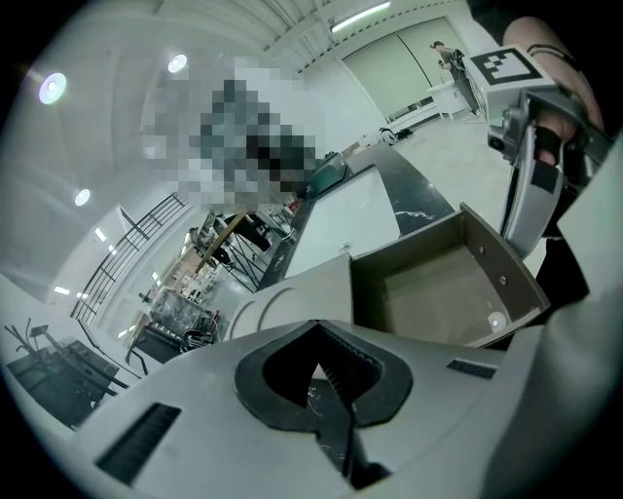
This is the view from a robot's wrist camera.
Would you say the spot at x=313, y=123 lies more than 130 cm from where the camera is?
Yep
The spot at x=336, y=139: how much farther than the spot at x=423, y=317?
By about 330.8 cm.
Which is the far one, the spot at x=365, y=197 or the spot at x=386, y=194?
The farther one is the spot at x=365, y=197.
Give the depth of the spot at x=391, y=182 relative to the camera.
Roughly 31.0 cm.
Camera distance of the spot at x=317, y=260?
It's about 32.4 cm away.
